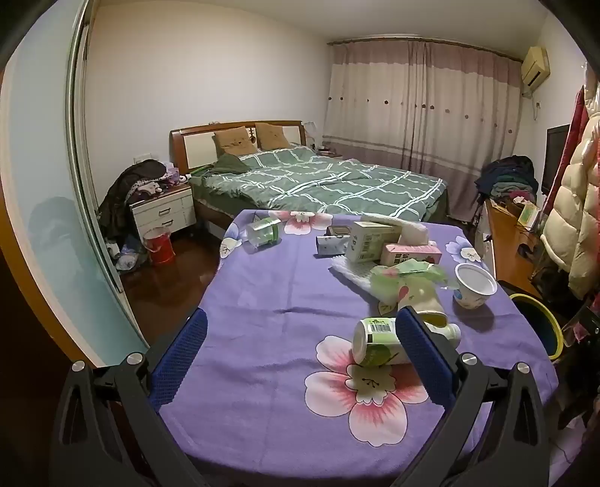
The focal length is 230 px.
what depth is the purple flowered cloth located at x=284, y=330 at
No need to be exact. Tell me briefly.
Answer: Its depth is about 32 cm.
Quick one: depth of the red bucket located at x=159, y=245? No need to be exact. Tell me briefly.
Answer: It's 167 cm away.
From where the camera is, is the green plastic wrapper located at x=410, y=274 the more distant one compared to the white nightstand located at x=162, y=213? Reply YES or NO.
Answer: NO
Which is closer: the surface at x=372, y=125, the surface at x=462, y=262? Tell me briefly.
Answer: The nearer one is the surface at x=462, y=262.
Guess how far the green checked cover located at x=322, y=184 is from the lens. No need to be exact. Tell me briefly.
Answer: The depth is 161 cm.
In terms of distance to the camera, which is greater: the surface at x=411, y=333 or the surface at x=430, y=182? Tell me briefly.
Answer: I think the surface at x=430, y=182.
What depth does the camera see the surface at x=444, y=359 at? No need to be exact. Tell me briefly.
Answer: Looks like 6 cm.
